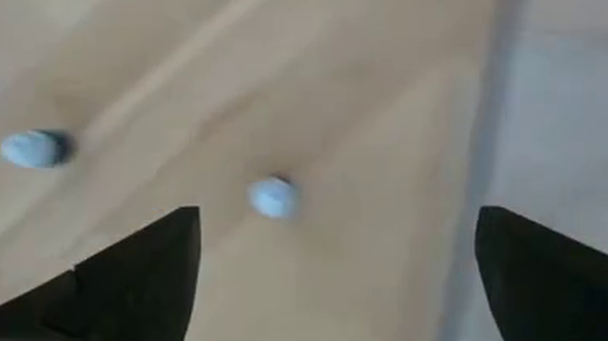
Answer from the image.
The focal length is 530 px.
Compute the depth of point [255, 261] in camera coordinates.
11 inches
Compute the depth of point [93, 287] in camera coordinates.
3 inches
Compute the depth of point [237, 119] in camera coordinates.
11 inches
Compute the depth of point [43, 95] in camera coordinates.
11 inches
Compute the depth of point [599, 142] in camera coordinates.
11 inches
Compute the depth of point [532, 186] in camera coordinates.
11 inches
